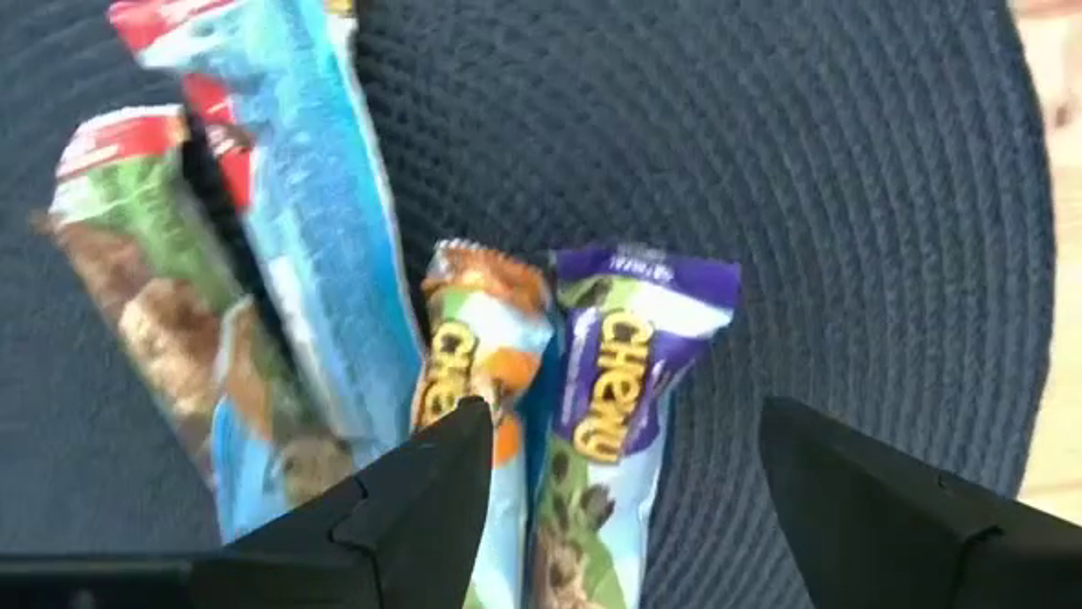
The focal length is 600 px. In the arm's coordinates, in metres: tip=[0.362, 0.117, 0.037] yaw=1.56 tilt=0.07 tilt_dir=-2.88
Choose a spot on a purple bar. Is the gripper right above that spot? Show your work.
Purple bar: at (620, 397)
Spot straight below the gripper: (635, 389)
Gap right in the picture ≈ -0.003 m
Gap up in the picture ≈ -0.002 m
Picture right, in the arm's axes = (cos(yaw), sin(yaw)) = (cos(1.56), sin(1.56)) = (0.011, 1.000)
Picture up, in the arm's axes = (-sin(yaw), cos(yaw)) = (-1.000, 0.011)
Move = gap right × picture right + gap up × picture up = -0.003 × (0.011, 1.000) + (-0.002) × (-1.000, 0.011) = (0.002, -0.003) m
Target = tip + move = (0.362, 0.117) + (0.002, -0.003) = (0.364, 0.114) m
Distance to move = √(0.002² + (-0.003)²) = 0.004 m
Lined up (within 0.02 m)? 0.004 < 0.02, so yes
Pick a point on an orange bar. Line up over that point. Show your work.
Orange bar: at (481, 358)
Spot straight below the gripper: (635, 389)
Gap right in the picture ≈ -0.031 m
Gap up in the picture ≈ 0.008 m
Picture right, in the arm's axes = (cos(yaw), sin(yaw)) = (cos(1.56), sin(1.56)) = (0.011, 1.000)
Picture up, in the arm's axes = (-sin(yaw), cos(yaw)) = (-1.000, 0.011)
Move = gap right × picture right + gap up × picture up = -0.031 × (0.011, 1.000) + 0.008 × (-1.000, 0.011) = (-0.008, -0.031) m
Target = tip + move = (0.362, 0.117) + (-0.008, -0.031) = (0.354, 0.086) m
Distance to move = √((-0.008)² + (-0.031)²) = 0.032 m
Lined up to begin with (within 0.02 m)? 0.032 ≥ 0.02, so no
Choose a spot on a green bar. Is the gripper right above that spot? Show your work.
Green bar: at (149, 301)
Spot straight below the gripper: (635, 389)
Gap right in the picture ≈ -0.099 m
Gap up in the picture ≈ 0.018 m
Picture right, in the arm's axes = (cos(yaw), sin(yaw)) = (cos(1.56), sin(1.56)) = (0.011, 1.000)
Picture up, in the arm's axes = (-sin(yaw), cos(yaw)) = (-1.000, 0.011)
Move = gap right × picture right + gap up × picture up = -0.099 × (0.011, 1.000) + 0.018 × (-1.000, 0.011) = (-0.019, -0.099) m
Target = tip + move = (0.362, 0.117) + (-0.019, -0.099) = (0.343, 0.018) m
Distance to move = √((-0.019)² + (-0.099)²) = 0.101 m
Lined up (within 0.02 m)? 0.101 ≥ 0.02, so no
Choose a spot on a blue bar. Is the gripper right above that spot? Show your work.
Blue bar: at (309, 202)
Spot straight below the gripper: (635, 389)
Gap right in the picture ≈ -0.065 m
Gap up in the picture ≈ 0.038 m
Picture right, in the arm's axes = (cos(yaw), sin(yaw)) = (cos(1.56), sin(1.56)) = (0.011, 1.000)
Picture up, in the arm's axes = (-sin(yaw), cos(yaw)) = (-1.000, 0.011)
Move = gap right × picture right + gap up × picture up = -0.065 × (0.011, 1.000) + 0.038 × (-1.000, 0.011) = (-0.039, -0.065) m
Target = tip + move = (0.362, 0.117) + (-0.039, -0.065) = (0.323, 0.052) m
Distance to move = √((-0.039)² + (-0.065)²) = 0.076 m
Lined up (within 0.02 m)? 0.076 ≥ 0.02, so no
